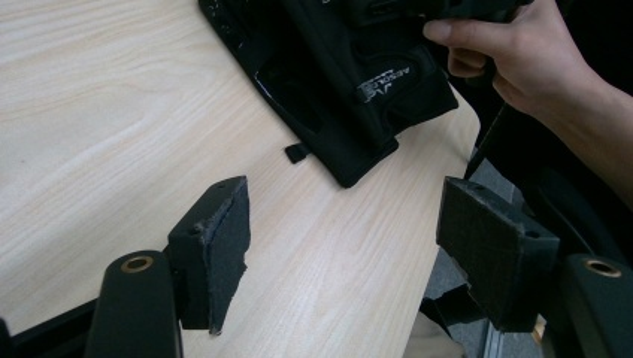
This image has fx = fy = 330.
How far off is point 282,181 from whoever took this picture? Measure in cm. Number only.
22.8
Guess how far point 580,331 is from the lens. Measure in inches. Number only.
2.1
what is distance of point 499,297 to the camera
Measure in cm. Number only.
7.3
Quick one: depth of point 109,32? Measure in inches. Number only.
8.1
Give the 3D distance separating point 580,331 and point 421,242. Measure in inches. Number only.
8.9
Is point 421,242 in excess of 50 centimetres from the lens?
No.
